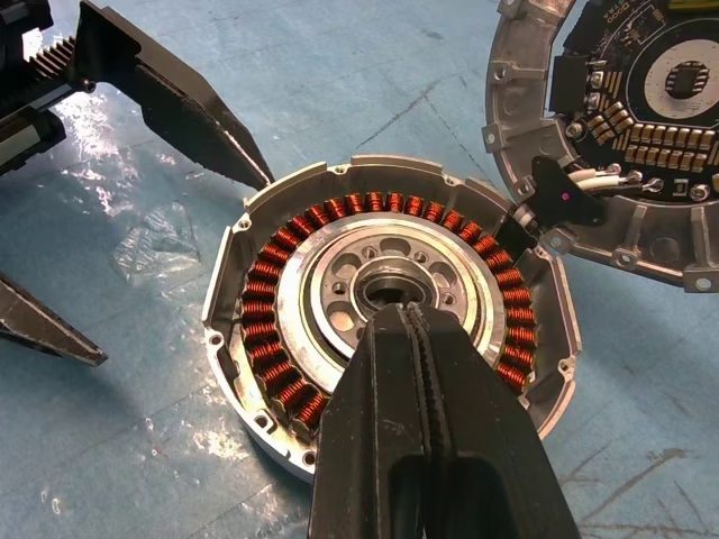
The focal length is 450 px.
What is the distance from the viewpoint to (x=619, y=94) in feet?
0.350

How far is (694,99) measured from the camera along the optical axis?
0.097 m

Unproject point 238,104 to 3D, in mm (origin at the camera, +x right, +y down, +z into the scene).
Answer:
(-54, -77, 207)

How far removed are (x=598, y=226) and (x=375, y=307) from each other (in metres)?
0.063

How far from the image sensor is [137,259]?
0.525 ft

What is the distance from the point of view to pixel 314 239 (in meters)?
0.123

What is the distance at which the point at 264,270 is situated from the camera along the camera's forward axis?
4.69 inches

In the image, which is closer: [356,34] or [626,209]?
[626,209]

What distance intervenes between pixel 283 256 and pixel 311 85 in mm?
130

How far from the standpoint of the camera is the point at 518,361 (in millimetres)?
111

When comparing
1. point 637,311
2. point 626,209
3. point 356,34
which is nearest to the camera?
point 626,209

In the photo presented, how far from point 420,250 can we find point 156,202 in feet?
0.365

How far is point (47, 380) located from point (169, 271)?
50 millimetres

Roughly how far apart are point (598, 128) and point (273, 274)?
9.3 centimetres

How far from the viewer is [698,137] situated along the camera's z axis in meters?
0.098

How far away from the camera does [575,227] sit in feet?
0.395

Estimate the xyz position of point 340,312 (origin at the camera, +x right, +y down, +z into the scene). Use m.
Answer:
(-0.003, 0.012, 0.116)

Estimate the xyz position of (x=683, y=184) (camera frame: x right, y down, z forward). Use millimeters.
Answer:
(77, -20, 102)

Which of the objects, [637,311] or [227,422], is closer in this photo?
[227,422]

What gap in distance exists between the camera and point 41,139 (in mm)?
141

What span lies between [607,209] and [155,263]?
0.146 m

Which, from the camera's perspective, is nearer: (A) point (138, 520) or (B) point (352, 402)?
(B) point (352, 402)

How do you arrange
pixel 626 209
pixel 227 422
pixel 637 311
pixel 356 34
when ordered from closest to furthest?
pixel 626 209 → pixel 227 422 → pixel 637 311 → pixel 356 34
